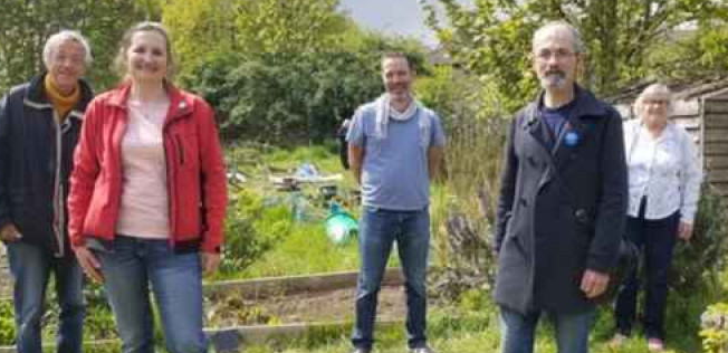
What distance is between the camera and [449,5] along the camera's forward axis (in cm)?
998

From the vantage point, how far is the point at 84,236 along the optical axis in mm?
3214

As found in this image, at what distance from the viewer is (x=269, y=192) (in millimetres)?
13886

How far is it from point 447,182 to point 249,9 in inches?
1123

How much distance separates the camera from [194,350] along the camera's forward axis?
314 cm

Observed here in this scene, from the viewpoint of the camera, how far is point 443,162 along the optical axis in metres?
7.02

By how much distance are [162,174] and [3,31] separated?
43.5ft

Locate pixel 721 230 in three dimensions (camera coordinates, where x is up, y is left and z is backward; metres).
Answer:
(-0.38, -2.52, -5.38)

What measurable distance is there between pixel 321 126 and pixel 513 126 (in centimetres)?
2322

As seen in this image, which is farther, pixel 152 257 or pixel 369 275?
pixel 369 275

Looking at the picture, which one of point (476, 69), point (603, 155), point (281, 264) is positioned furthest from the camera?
point (476, 69)

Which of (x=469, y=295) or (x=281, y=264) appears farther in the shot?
(x=281, y=264)

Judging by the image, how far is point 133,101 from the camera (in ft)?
10.5

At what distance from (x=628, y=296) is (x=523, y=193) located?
2358 millimetres

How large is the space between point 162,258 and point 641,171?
293cm

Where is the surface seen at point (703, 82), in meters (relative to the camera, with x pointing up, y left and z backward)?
(1.41, -5.08, -11.42)

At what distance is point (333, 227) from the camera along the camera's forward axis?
9.44 metres

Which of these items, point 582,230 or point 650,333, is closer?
point 582,230

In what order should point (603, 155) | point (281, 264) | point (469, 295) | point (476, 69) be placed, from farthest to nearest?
point (476, 69)
point (281, 264)
point (469, 295)
point (603, 155)

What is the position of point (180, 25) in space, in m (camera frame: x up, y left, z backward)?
(6.48, 7.80, -34.80)

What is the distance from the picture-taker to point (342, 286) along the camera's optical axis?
6722mm

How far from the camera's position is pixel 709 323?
146 inches

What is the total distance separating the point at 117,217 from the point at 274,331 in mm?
2225
